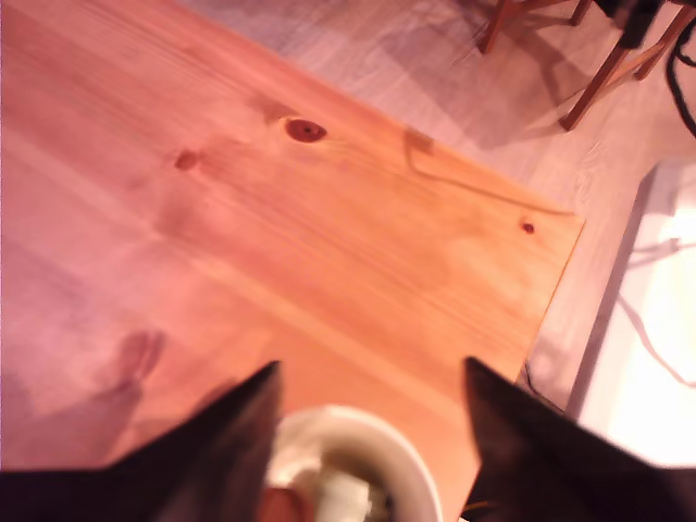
1. Can you tell how far point x=419, y=270 is from the camera in cm?
31.6
2. Less than 100 cm between the lens and point x=636, y=106?
Nope
3. Point x=40, y=223 vs point x=592, y=71, which is nearer the lens?
point x=40, y=223
4. What distance is there between point x=636, y=106 and point x=40, y=223 in cm?
164.5
5. If you stretched a string from point x=592, y=71 straight to point x=449, y=382, how long would it be in cm?
157.1
6. From the camera, how far is point x=395, y=452 in cm?
19.5
7. the depth at point x=449, y=382 in cm?
28.4
8. Taking 60 cm as the threshold, is point x=429, y=460 beyond it from the camera?
Nope
